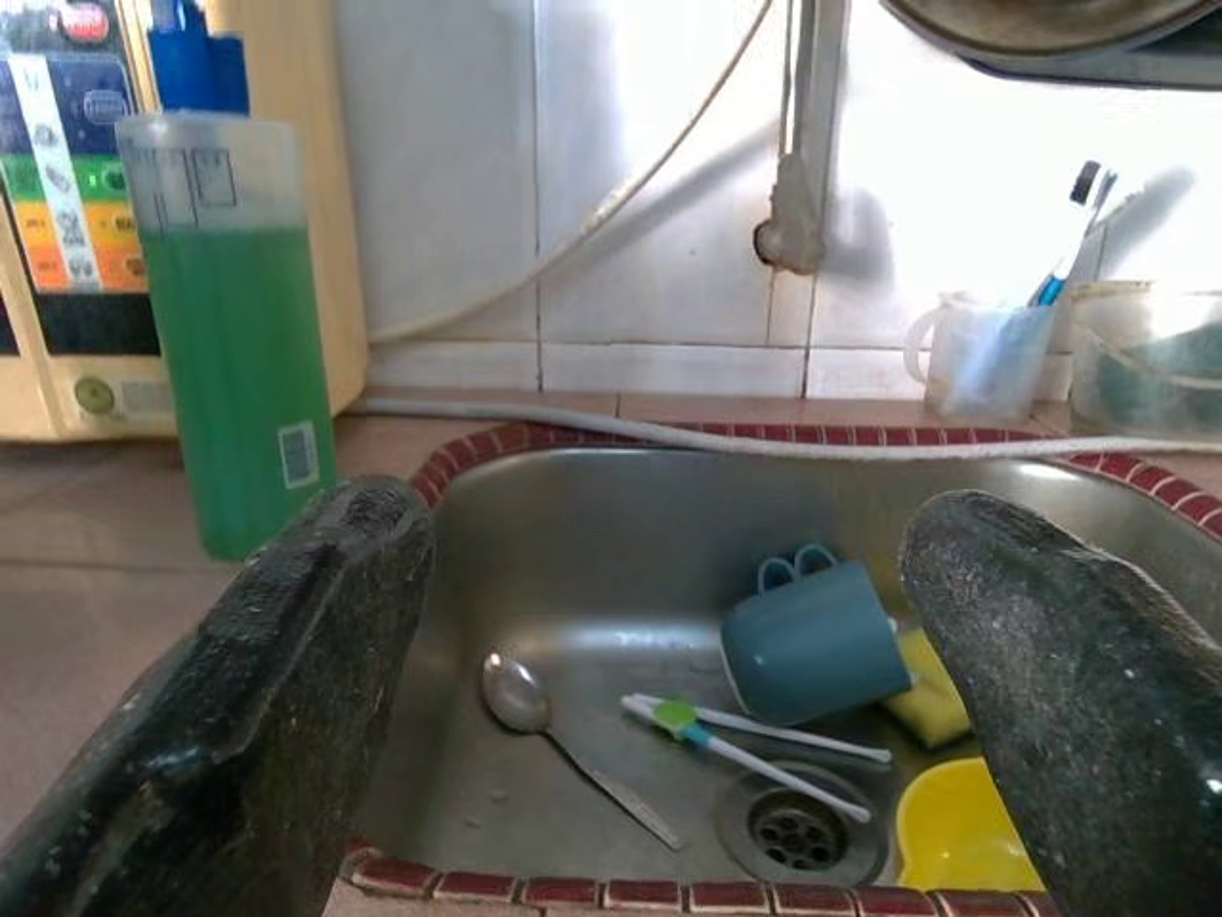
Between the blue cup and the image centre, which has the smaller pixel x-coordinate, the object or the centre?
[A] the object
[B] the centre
[B]
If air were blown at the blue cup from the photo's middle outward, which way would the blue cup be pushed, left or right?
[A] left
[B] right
[B]
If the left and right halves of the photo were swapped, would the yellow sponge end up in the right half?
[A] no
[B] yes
[A]
